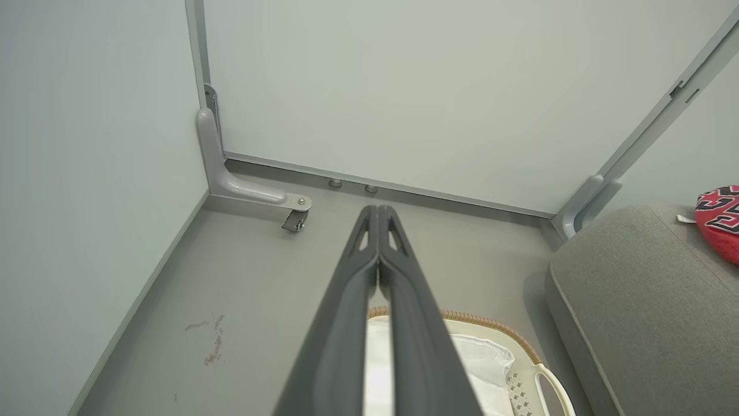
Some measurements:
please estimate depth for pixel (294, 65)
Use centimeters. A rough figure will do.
54 cm
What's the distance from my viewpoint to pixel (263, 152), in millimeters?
673 mm
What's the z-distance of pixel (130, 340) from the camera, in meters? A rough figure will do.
0.42 m
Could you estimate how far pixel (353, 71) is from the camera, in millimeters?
552 mm
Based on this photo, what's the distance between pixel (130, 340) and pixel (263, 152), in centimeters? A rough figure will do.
44 cm
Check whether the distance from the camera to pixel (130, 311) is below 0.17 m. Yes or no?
no
